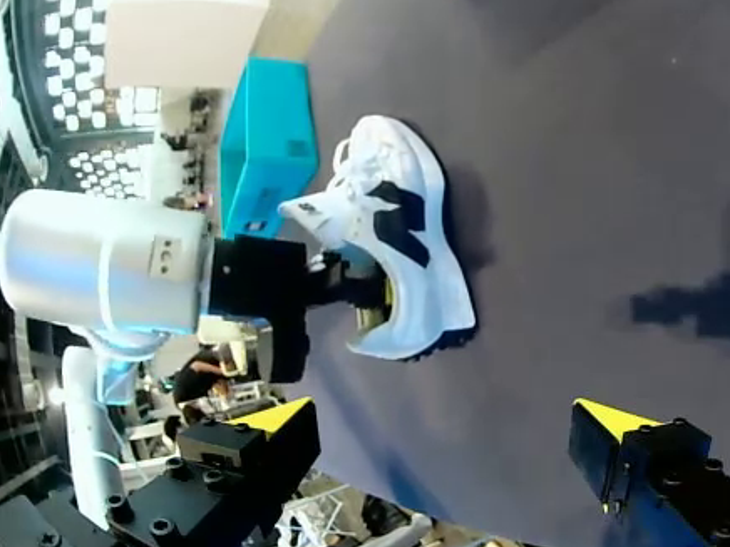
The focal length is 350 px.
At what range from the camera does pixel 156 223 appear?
21.9 centimetres

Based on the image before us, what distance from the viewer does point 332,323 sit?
0.65 meters

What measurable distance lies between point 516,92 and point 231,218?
65.6 centimetres

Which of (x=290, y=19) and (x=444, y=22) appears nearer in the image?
(x=444, y=22)

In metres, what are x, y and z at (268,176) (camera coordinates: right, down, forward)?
(-0.189, -0.181, 0.638)

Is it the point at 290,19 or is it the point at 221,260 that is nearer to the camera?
the point at 221,260

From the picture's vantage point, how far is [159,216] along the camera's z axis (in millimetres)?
225

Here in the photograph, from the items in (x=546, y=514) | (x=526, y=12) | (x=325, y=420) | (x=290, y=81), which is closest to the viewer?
(x=526, y=12)

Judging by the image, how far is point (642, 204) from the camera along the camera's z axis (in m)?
0.19

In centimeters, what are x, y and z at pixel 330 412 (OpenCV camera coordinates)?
(-8.5, 29.9, 72.7)

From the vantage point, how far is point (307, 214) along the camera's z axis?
0.32 meters

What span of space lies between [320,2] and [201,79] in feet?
10.48

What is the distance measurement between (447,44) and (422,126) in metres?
0.11

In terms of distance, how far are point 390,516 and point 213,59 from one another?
621.0cm

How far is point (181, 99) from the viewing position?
566.2 cm

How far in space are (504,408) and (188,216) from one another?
338mm

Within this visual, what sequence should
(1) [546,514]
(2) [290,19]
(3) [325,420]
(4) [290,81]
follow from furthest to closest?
(2) [290,19]
(3) [325,420]
(4) [290,81]
(1) [546,514]

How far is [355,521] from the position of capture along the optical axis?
295.6cm

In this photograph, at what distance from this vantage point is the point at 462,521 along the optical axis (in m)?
0.39

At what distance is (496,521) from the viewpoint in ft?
1.12

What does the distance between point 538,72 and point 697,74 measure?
5.72 inches

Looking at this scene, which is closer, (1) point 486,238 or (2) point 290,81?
(1) point 486,238

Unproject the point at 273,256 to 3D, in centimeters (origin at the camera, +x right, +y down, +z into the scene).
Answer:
(-7.2, -1.3, 26.9)
